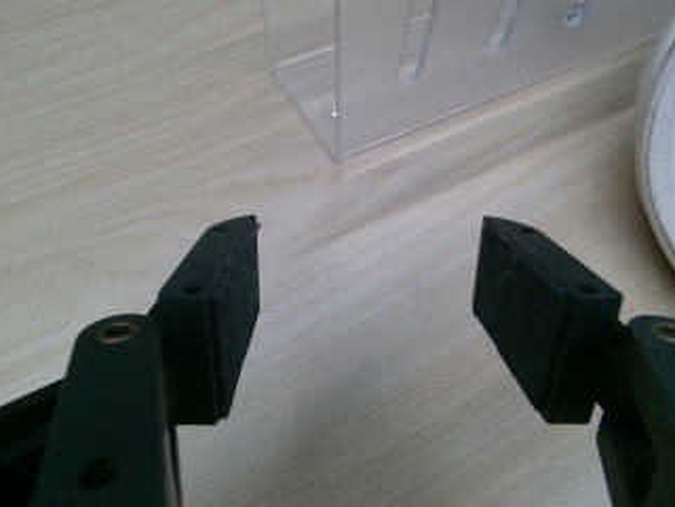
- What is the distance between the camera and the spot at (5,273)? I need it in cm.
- 16 cm
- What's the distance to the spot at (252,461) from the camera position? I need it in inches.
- 5 in
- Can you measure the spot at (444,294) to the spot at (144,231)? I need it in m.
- 0.11 m
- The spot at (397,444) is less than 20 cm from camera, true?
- yes
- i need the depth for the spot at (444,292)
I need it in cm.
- 15 cm
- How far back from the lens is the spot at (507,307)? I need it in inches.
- 4 in
